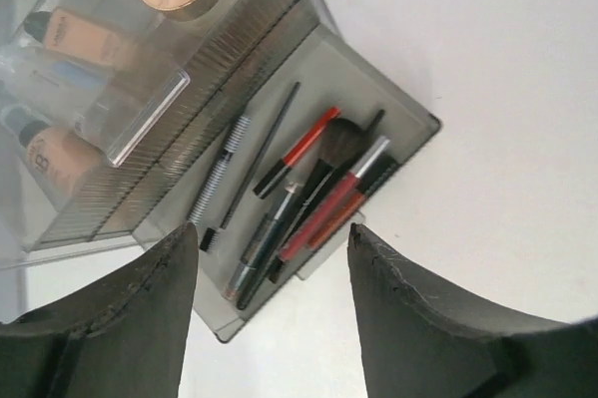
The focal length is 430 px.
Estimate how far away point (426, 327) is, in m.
0.070
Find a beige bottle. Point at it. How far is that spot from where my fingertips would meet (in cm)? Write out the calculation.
Where the fingertips would meet: at (272, 233), depth ~ 14.9 cm
Beige bottle: at (61, 156), depth ~ 28.0 cm
Forward = object depth - fingertip depth = 28.0 - 14.9 = 13.1 cm
Right of the fingertips ~ -13.9 cm
Down from the fingertips ~ -3.5 cm
Straight-line distance = sqrt(forward**2 + right**2 + down**2) = sqrt(13.1**2 + (-13.9)**2 + (-3.5)**2) = 19.4 cm
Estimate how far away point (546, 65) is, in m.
0.322
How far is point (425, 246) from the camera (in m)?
0.346
